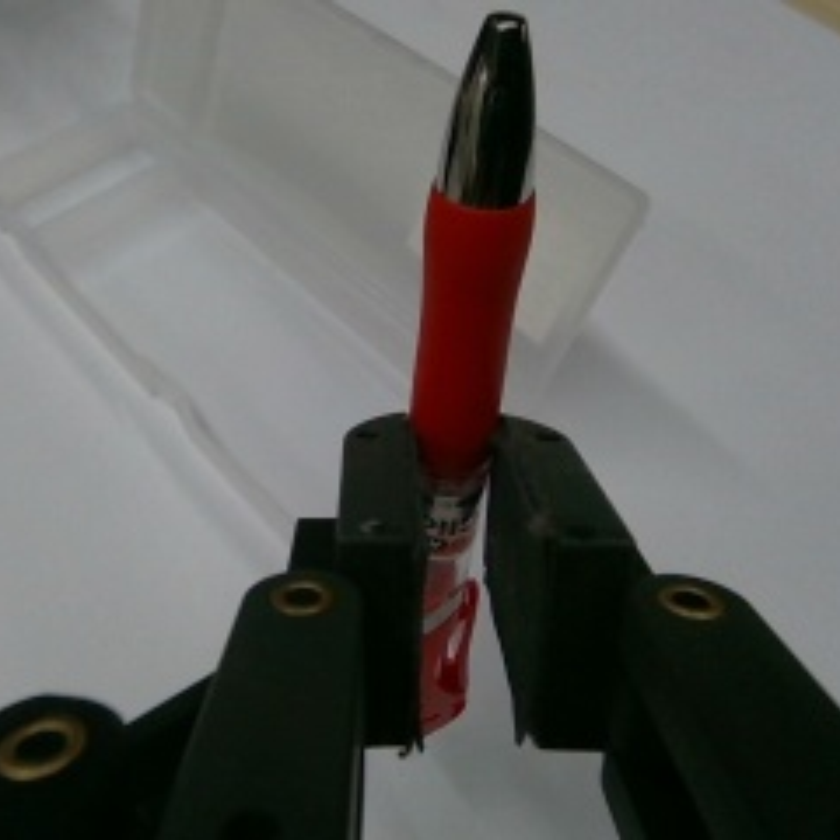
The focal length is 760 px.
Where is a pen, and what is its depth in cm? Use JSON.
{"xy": [481, 201], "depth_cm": 8.1}
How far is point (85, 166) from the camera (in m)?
0.313
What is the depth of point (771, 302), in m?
0.275
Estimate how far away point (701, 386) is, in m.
0.254
